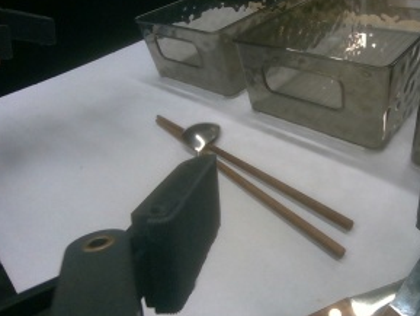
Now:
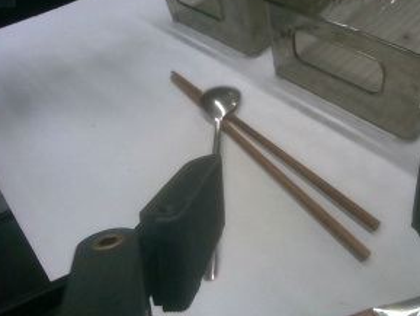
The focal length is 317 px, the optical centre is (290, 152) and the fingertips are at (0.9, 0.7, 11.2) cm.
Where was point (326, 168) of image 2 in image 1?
[300, 181]
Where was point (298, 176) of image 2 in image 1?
[274, 190]
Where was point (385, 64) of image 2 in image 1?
[342, 80]
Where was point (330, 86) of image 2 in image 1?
[302, 112]
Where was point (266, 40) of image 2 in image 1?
[242, 80]
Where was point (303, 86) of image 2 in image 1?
[277, 116]
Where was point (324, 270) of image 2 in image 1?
[301, 270]
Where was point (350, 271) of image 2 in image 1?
[327, 270]
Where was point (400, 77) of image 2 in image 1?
[357, 90]
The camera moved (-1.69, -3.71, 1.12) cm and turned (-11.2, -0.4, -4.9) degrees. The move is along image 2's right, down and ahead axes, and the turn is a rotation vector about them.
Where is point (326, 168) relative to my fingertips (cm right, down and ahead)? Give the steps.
Same point in image 1: (300, 181)
Lens distortion: small
Without the rotation = (300, 181) rotated by (11.2, 0.4, 4.9) degrees = (302, 120)
Shift in y = 120 - 168 = -48 px
Pixels from centre = 120 - 152 = -32 px
Depth = (focal length · move down - pixels from centre · move ahead) / shift = (317 · (-3.71) - (-32) · 1.12) / (-48) = (-1176.07 - (-35.84)) / (-48) = -1140.23 / (-48) = 23.8 cm
Right of the camera = (x - centre x) · depth / focal length = (326 - 290) · 23.8 / 317 = 2.7 cm
Down from the camera = (y - centre y) · depth / focal length = (168 - 152) · 23.8 / 317 = 1.2 cm
Offset = (right, down, depth) - fingertips = (2.7, 1.2, 23.8) - (0.9, 0.7, 11.2) = (1.8, 0.5, 12.6) cm
Is that point where the fingertips would close? no
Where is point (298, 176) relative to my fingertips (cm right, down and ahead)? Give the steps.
Same point in image 1: (274, 190)
Lens distortion: small
Without the rotation = (274, 190) rotated by (11.2, 0.4, 4.9) degrees = (276, 126)
Shift in y = 126 - 176 = -50 px
Pixels from centre = 126 - 152 = -26 px
Depth = (focal length · move down - pixels from centre · move ahead) / shift = (317 · (-3.71) - (-26) · 1.12) / (-50) = (-1176.07 - (-29.12)) / (-50) = -1146.95 / (-50) = 22.9 cm
Right of the camera = (x - centre x) · depth / focal length = (298 - 290) · 22.9 / 317 = 0.6 cm
Down from the camera = (y - centre y) · depth / focal length = (176 - 152) · 22.9 / 317 = 1.7 cm
Offset = (right, down, depth) - fingertips = (0.6, 1.7, 22.9) - (0.9, 0.7, 11.2) = (-0.3, 1.0, 11.7) cm
Is that point where the fingertips would close? no
